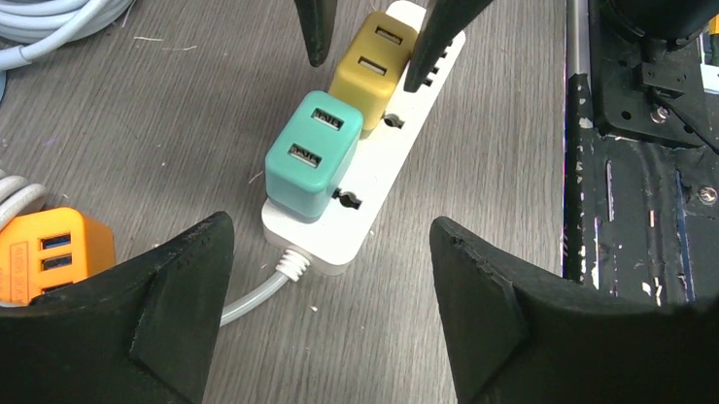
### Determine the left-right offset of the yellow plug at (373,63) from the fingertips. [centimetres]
Maybe 1.7 centimetres right.

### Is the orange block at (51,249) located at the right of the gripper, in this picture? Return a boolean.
false

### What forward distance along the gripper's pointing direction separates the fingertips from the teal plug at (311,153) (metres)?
Still 0.024 metres.

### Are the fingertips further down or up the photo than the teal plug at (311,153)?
The fingertips are further down in the photo.

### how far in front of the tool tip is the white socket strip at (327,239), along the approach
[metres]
About 0.016 metres.

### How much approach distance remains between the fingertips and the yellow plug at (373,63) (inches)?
Roughly 2.4 inches ahead of the tips.

